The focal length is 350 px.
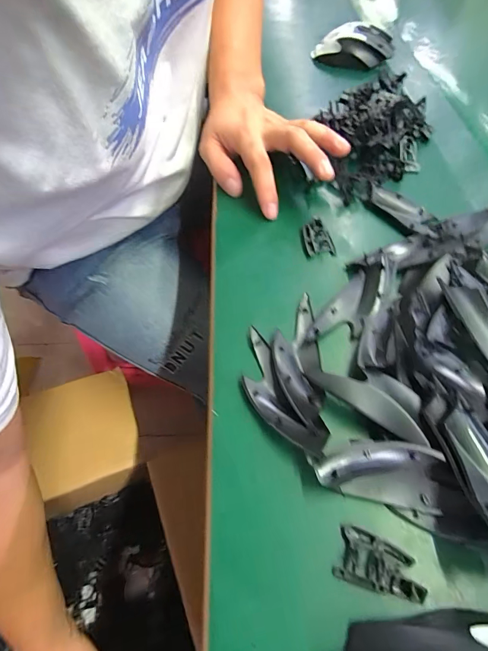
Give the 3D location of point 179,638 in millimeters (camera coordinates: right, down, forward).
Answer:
(-96, 465, 513)

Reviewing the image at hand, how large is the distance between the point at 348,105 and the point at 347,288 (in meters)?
0.261

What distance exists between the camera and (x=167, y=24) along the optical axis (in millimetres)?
288

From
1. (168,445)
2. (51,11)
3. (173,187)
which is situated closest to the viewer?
(51,11)

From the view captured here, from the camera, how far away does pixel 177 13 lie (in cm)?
29.0

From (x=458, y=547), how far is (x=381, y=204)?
0.275m

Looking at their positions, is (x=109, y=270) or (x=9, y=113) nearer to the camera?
(x=9, y=113)

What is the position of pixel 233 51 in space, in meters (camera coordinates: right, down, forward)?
(-0.012, -0.303, 0.382)

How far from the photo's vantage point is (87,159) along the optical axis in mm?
256

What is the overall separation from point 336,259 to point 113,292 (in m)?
0.292

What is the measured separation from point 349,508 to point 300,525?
3.1cm

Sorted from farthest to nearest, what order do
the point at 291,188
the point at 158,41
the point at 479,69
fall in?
the point at 479,69 → the point at 291,188 → the point at 158,41

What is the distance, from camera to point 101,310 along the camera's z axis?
456 mm

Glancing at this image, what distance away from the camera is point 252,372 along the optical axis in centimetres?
25.4

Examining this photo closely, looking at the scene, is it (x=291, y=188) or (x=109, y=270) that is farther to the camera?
(x=109, y=270)

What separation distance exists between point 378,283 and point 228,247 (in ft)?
0.454

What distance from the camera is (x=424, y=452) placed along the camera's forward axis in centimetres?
20.1

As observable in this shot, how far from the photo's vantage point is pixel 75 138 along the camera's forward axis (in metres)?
0.237

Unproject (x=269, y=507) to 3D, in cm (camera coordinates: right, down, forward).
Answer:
(1.6, 11.0, 20.8)

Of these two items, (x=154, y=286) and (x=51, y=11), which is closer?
(x=51, y=11)

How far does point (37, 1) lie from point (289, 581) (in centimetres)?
33.1

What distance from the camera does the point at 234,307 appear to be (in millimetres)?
286

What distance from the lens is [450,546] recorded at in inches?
7.49
